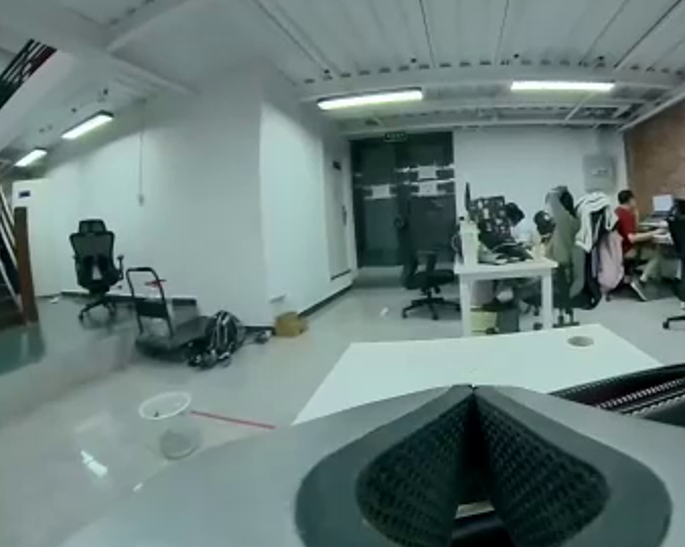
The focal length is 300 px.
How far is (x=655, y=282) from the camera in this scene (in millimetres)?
2235

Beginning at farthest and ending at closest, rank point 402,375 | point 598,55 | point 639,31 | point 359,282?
point 359,282 → point 598,55 → point 639,31 → point 402,375

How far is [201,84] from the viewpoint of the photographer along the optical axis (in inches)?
132.20

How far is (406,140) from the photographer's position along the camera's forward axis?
465.4 cm

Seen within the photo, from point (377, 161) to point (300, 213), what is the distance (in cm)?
178.0

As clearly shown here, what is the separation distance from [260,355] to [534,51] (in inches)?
160.13

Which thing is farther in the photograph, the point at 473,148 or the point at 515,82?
the point at 473,148

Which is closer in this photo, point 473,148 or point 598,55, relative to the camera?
point 598,55

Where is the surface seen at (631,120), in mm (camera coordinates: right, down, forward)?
(3966, -2216, 2664)

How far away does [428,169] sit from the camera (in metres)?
4.542

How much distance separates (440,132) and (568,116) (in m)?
2.067

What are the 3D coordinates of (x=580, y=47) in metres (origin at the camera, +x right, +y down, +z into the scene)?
(2.184, -2.313, 1.888)

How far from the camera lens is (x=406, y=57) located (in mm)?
2825

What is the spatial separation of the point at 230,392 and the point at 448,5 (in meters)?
3.469

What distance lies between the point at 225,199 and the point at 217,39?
5.297ft

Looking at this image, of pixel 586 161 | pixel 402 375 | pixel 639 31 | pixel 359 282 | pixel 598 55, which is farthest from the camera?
pixel 359 282

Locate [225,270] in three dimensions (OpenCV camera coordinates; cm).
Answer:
(-125.8, -1.7, 349.2)

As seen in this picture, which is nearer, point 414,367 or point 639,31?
point 414,367

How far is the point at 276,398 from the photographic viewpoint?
2204 mm

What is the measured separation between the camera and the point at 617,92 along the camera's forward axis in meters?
2.443

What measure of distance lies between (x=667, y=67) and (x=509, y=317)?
352.3 centimetres

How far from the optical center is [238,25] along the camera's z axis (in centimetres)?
244.6

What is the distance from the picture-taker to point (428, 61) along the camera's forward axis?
284.2 cm
